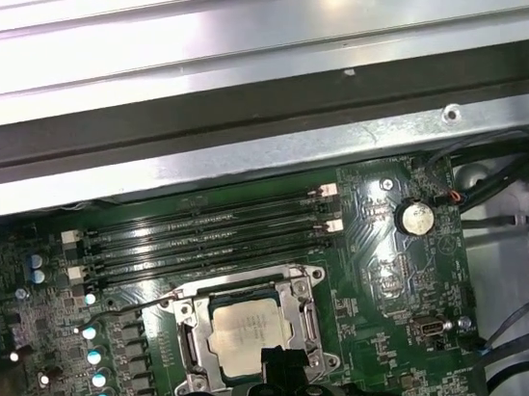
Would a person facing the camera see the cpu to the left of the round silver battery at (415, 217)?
no
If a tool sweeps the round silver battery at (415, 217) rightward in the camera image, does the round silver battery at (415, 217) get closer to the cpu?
no
